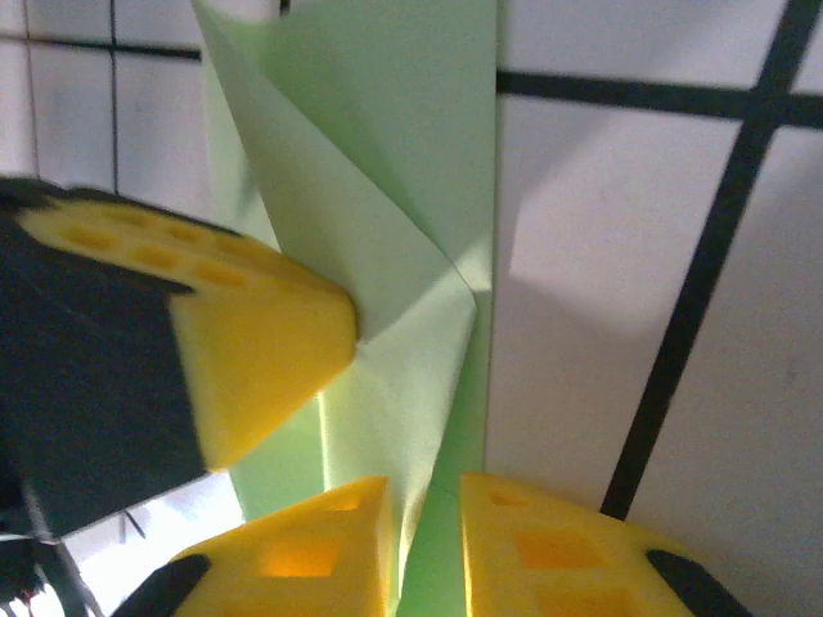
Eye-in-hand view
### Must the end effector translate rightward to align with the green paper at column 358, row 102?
no

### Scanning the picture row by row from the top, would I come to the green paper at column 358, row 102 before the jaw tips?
Yes.

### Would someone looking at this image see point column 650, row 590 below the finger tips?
Yes.

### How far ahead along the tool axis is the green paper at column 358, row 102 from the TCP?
The green paper at column 358, row 102 is 4.5 cm ahead.

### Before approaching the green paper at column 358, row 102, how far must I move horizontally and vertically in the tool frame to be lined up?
You'd move 1.3 cm left and 6.5 cm up.

